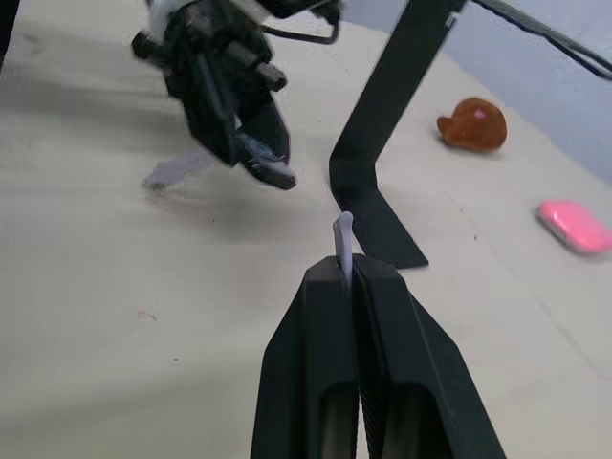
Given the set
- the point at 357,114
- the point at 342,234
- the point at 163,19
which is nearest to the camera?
the point at 342,234

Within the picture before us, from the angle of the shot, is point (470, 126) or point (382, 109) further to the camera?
point (470, 126)

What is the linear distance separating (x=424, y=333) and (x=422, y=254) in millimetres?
258

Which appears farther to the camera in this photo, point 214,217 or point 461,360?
point 214,217

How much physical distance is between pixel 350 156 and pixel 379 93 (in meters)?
0.065

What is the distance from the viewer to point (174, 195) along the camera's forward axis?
25.9 centimetres

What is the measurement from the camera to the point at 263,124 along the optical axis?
245 mm

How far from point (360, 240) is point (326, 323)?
23.7 centimetres

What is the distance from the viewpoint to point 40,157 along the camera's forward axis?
0.796ft

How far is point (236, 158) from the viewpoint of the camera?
0.199 m

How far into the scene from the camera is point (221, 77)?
202mm

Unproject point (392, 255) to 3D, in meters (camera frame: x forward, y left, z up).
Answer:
(0.299, -0.069, -0.021)

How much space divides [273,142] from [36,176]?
14.7 centimetres

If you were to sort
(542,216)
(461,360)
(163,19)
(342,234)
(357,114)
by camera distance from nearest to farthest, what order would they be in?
(461,360)
(342,234)
(163,19)
(357,114)
(542,216)

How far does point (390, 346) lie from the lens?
6.1cm

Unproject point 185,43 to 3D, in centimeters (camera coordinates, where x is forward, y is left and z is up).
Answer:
(20.0, 6.4, 9.9)

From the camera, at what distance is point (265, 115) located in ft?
0.812

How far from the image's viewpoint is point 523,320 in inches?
11.80

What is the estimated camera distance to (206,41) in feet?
0.654

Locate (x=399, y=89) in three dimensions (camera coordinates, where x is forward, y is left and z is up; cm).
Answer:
(29.8, -7.5, 11.1)

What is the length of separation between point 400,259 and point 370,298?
0.238 meters

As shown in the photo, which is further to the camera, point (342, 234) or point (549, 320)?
point (549, 320)

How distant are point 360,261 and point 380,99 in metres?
0.248
